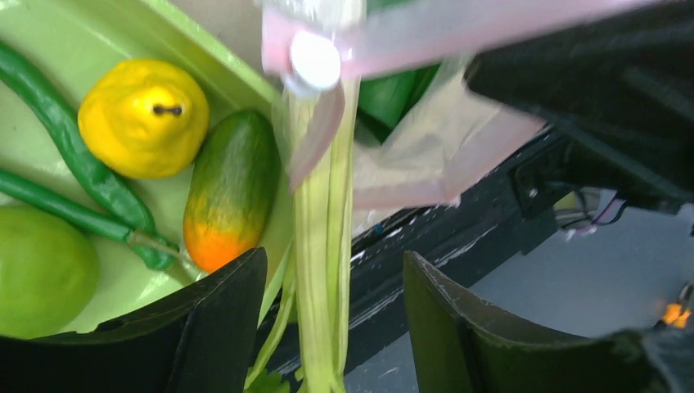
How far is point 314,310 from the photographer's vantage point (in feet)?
0.60

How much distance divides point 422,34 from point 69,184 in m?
0.26

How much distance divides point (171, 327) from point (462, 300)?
0.07m

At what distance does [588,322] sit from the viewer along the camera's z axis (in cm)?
52.1

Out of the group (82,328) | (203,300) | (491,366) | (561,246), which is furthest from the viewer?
(561,246)

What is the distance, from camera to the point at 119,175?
24.2 centimetres

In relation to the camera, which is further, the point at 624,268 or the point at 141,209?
the point at 624,268

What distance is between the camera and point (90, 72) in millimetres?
234

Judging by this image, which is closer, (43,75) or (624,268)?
(43,75)

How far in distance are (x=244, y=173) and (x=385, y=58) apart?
155mm

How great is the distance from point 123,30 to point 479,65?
0.765 feet

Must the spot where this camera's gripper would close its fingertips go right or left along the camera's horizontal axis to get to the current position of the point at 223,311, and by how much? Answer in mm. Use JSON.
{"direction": "left", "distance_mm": 28}

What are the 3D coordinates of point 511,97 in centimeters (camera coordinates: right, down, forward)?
(4.7, -2.9, 10.3)

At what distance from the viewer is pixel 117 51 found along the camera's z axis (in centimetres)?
23.8

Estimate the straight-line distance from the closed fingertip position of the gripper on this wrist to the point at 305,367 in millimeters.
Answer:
85

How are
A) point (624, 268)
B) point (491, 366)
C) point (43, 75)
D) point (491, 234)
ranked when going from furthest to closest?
point (624, 268) → point (491, 234) → point (43, 75) → point (491, 366)

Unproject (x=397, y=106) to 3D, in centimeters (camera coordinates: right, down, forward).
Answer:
(2.8, -5.6, 21.6)

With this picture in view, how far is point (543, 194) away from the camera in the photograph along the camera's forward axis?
425 millimetres

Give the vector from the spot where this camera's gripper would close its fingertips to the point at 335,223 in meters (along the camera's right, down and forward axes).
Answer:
(0.000, -0.012, 0.027)

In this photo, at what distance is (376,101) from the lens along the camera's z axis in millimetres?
213

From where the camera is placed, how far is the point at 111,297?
0.26 metres

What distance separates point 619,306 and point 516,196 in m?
0.31

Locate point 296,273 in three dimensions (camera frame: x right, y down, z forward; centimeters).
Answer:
(-2.8, 3.9, 18.1)

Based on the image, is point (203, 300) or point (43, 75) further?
point (43, 75)

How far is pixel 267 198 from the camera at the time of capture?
25.2 centimetres

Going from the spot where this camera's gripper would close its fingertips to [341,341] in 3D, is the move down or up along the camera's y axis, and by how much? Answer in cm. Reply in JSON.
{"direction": "down", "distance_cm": 5.6}

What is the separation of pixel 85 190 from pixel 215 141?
3.70 inches
